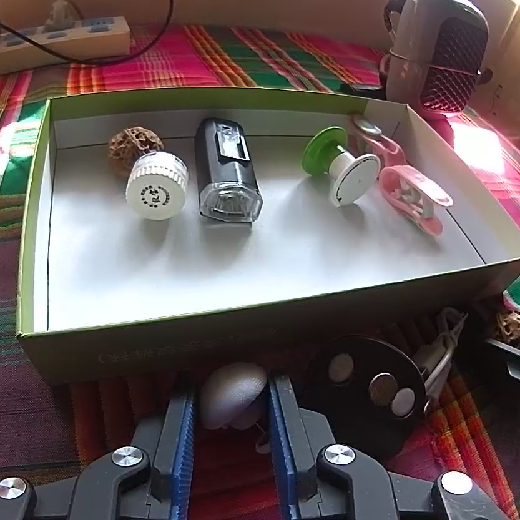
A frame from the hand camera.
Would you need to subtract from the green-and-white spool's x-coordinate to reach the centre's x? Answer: yes
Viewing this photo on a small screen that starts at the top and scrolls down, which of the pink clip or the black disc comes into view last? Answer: the black disc
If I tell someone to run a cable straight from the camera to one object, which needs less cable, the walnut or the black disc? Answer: the black disc
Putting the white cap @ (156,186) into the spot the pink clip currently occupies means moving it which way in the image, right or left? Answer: right
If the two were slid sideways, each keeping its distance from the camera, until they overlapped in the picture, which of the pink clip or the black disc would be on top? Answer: the black disc
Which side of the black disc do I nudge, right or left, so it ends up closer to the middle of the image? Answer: right
